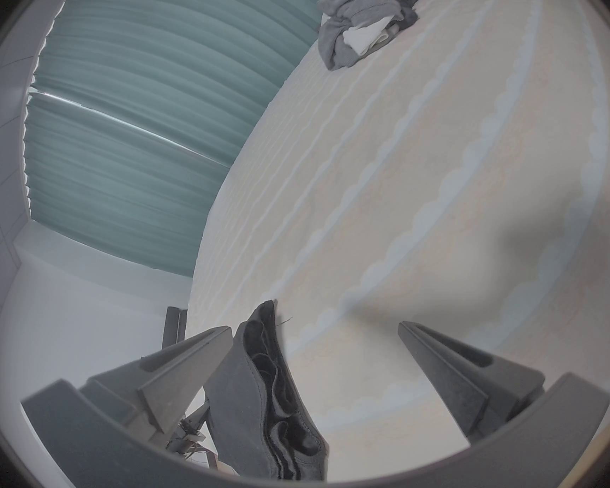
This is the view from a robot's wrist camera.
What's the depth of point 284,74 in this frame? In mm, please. 1054 mm
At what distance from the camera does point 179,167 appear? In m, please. 1.331 m
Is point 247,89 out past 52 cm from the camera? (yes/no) Yes
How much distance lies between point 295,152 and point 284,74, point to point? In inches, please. 52.6 in
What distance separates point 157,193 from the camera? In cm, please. 141.7 cm
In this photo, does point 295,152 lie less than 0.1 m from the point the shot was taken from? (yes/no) No
